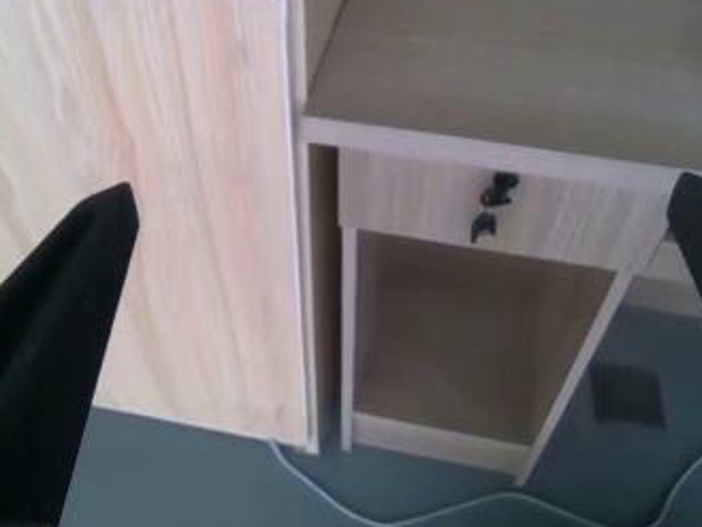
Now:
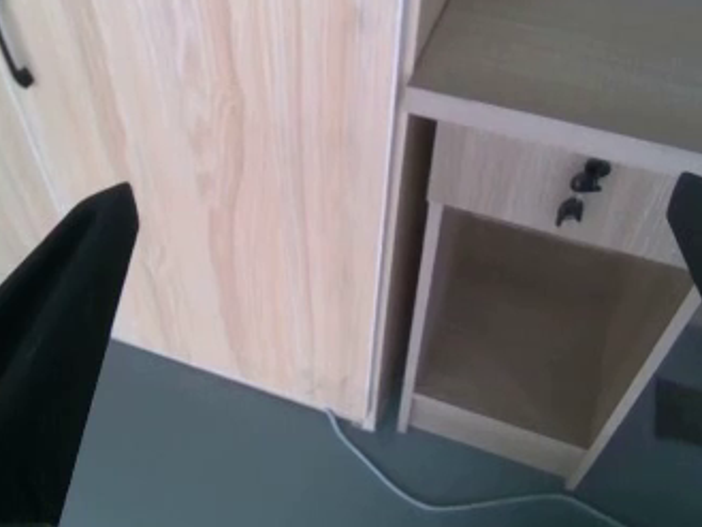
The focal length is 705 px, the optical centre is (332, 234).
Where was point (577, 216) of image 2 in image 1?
[491, 230]
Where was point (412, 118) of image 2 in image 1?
[312, 147]
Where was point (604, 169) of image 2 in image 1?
[513, 181]
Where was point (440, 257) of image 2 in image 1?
[362, 277]
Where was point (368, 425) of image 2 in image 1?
[311, 449]
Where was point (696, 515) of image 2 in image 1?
[642, 494]
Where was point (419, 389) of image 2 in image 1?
[358, 408]
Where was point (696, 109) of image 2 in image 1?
[596, 112]
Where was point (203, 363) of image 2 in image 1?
[133, 409]
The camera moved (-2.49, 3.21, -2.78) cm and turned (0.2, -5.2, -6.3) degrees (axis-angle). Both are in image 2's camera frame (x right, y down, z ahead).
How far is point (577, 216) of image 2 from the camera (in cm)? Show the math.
Match in image 1: (491, 230)
Lens distortion: small
Corrected for the turn = (491, 230) rotated by (-0.2, 5.2, 6.3) degrees = (559, 254)
Disparity in y = 254 - 216 = 38 px
Pixels from centre = 254 - 234 = 20 px
Depth = (focal length · move down - pixels from centre · move ahead) / disparity = (705 · 3.21 - 20 · (-2.78)) / 38 = (2263.05 - (-55.6)) / 38 = 2318.65 / 38 = 61.0 cm
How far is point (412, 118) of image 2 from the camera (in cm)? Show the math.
Match in image 1: (312, 147)
Lens distortion: small
Corrected for the turn = (312, 147) rotated by (-0.2, 5.2, 6.3) degrees = (385, 151)
Disparity in y = 151 - 118 = 33 px
Pixels from centre = 151 - 234 = -83 px
Depth = (focal length · move down - pixels from centre · move ahead) / disparity = (705 · 3.21 - (-83) · (-2.78)) / 33 = (2263.05 - 230.74) / 33 = 2032.31 / 33 = 61.6 cm
